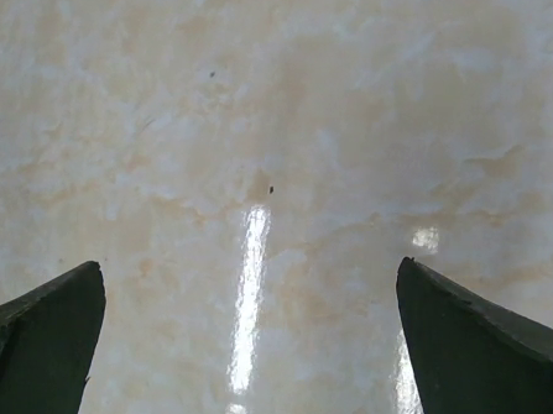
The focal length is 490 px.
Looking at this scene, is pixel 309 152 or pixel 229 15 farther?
pixel 229 15

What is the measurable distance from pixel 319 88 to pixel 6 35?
13.38 inches

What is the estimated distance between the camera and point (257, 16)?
318 mm

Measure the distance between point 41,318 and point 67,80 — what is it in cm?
35.6

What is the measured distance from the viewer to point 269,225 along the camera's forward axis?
30.7 centimetres

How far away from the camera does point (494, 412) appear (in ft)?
0.29

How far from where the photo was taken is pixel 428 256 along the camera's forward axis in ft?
0.85

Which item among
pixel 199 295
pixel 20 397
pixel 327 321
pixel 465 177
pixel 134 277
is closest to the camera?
pixel 20 397

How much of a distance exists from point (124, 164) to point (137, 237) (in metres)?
0.06

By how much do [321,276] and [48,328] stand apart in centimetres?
19.8

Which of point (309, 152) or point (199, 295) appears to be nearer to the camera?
point (309, 152)

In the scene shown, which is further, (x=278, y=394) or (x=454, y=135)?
(x=278, y=394)

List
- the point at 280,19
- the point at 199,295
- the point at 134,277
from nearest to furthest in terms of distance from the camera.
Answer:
the point at 280,19 → the point at 199,295 → the point at 134,277

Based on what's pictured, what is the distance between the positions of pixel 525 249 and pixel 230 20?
0.757 feet

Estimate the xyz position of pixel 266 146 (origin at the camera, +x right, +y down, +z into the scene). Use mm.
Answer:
(-6, -39, 311)

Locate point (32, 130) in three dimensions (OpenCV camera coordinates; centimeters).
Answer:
(-21.9, -6.9, 42.8)

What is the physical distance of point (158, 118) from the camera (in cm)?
35.5

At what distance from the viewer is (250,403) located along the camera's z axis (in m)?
0.31

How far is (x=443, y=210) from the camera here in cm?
25.8

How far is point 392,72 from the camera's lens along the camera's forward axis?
274mm

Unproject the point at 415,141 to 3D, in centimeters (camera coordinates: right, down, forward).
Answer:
(7.6, -3.6, 26.6)

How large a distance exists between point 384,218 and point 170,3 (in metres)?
0.23

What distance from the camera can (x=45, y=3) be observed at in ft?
1.40
